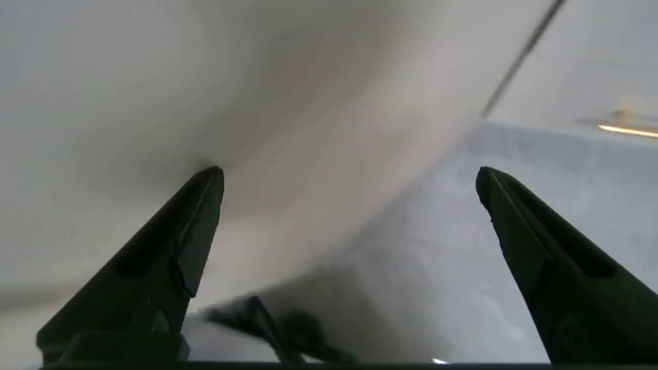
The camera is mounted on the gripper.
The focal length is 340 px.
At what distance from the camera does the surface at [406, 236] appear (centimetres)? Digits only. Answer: 69.9
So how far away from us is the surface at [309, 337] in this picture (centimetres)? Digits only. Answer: 70.6
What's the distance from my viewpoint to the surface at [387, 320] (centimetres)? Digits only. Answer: 67.7
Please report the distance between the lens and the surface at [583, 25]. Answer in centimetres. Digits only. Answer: 31.0
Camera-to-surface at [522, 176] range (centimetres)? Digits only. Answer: 67.2
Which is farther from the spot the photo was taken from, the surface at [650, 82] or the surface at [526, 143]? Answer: surface at [526, 143]
